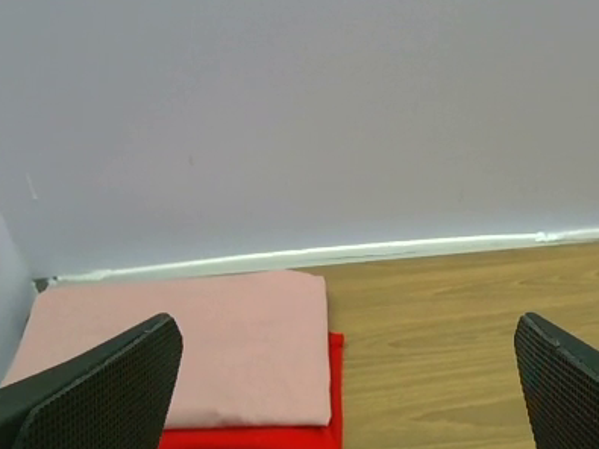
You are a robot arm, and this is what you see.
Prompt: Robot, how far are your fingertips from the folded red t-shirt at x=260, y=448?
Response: ~13.9 in.

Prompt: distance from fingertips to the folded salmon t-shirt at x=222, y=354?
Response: ~15.8 in.

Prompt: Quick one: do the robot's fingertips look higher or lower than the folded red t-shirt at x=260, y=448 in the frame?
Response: Higher.

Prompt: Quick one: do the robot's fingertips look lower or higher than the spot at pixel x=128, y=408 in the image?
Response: Higher.

